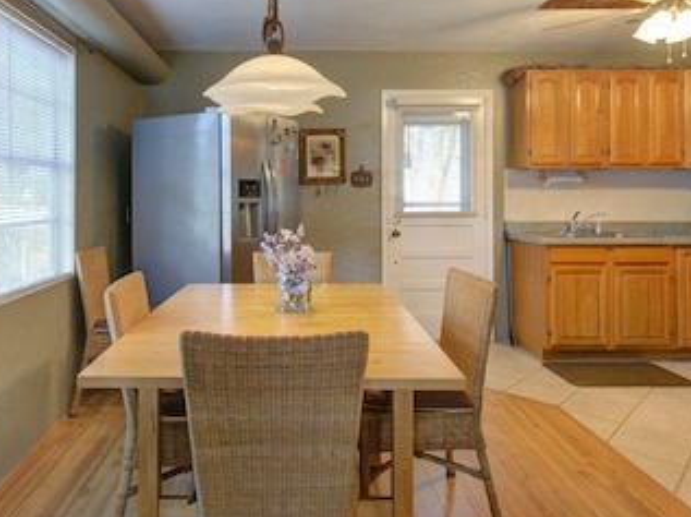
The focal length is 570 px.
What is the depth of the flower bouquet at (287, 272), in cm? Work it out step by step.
Opposite edges: (281, 228), (305, 312)
Physical span ≈ 36.0 cm
Apparent span = √((305 − 281)² + (312 − 228)²) = 87 px
Depth = focal length × physical span ÷ apparent span = 570 × 36.0 ÷ 87 = 235.9 cm
